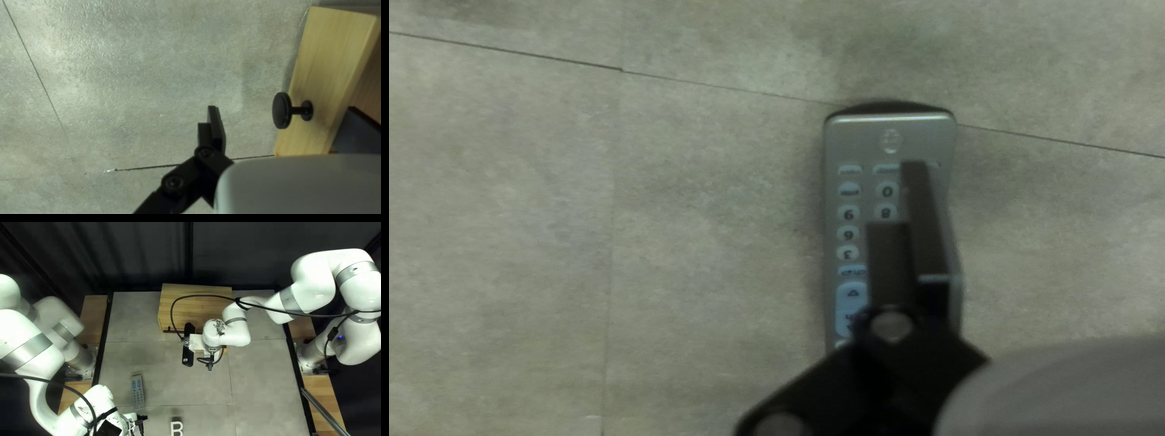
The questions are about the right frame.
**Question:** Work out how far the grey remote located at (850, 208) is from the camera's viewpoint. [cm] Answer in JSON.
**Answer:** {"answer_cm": 28.7}

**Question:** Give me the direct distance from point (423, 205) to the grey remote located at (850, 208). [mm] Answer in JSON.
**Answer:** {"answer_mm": 176}

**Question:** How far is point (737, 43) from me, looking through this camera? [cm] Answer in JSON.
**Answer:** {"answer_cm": 26.5}

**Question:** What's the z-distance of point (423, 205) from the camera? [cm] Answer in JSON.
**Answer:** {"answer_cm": 32.3}

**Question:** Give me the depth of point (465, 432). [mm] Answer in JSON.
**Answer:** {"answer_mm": 447}

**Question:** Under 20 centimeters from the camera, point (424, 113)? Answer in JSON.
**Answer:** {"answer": false}

